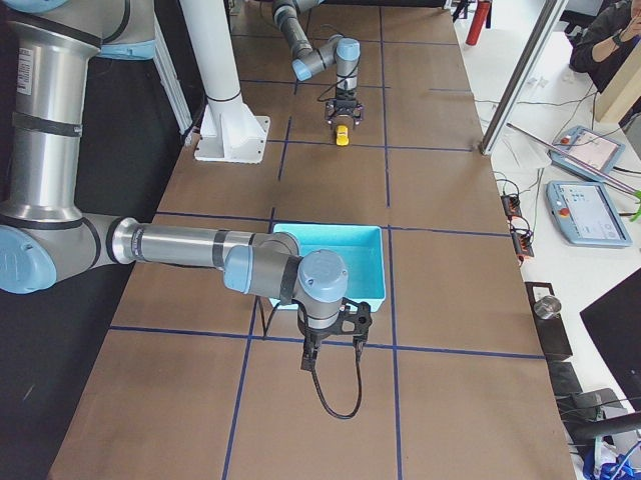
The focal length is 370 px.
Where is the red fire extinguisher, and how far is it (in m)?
(473, 37), 2.087 m
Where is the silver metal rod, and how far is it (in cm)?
(576, 159), 149.7 cm
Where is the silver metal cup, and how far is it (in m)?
(545, 307), 1.080 m
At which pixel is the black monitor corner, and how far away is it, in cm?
(614, 319), 89.8 cm
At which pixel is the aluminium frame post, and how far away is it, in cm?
(551, 15), 101.6 cm
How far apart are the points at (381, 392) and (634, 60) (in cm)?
170.6
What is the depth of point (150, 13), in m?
0.669
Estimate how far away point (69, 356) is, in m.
1.032
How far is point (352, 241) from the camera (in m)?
1.182
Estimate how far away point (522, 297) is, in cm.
109.1
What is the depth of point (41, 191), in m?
0.580
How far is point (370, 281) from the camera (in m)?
1.119
